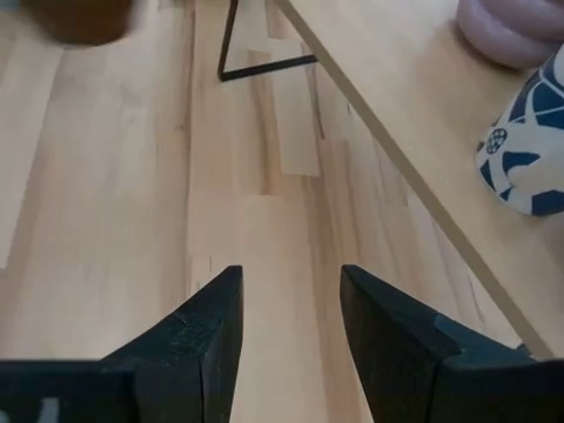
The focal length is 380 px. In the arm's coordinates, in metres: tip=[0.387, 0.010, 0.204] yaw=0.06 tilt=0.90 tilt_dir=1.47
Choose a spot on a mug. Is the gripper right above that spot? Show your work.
Mug: at (557, 158)
Going straight down, the gripper lands at: (218, 376)
Error right in the image ≈ 0.138 m
Error up in the image ≈ 0.077 m
Image right, in the arm's axes = (cos(yaw), sin(yaw)) = (cos(0.06), sin(0.06)) = (0.998, 0.060)
Image up, in the arm's axes = (-sin(yaw), cos(yaw)) = (-0.060, 0.998)
Move = error right × image right + error up × image up = 0.138 × (0.998, 0.060) + 0.077 × (-0.060, 0.998) = (0.133, 0.085) m
Target = tip + move = (0.387, 0.010) + (0.133, 0.085) = (0.520, 0.095) m
Length of the move = √(0.133² + 0.085²) = 0.158 m
Lined up (within 0.02 m)? 0.158 ≥ 0.02, so no
